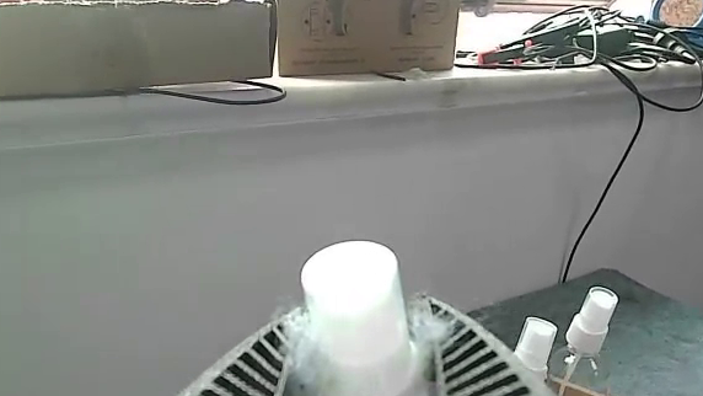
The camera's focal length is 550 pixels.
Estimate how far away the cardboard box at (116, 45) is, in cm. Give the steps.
Physical size ≈ 5.1 cm
Edges: (115, 4), (118, 90)
Apparent size = √((118 - 115)² + (90 - 4)²) = 86 px
Depth = focal length × physical size / apparent size = 550 × 5.1 / 86 = 32.6 cm
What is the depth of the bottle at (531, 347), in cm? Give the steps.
Physical size ≈ 1.8 cm
Edges: (518, 344), (550, 351)
Apparent size = √((550 - 518)² + (351 - 344)²) = 33 px
Depth = focal length × physical size / apparent size = 550 × 1.8 / 33 = 30.0 cm
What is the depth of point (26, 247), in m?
0.380
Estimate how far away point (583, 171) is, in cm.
66.6
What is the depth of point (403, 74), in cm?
49.3
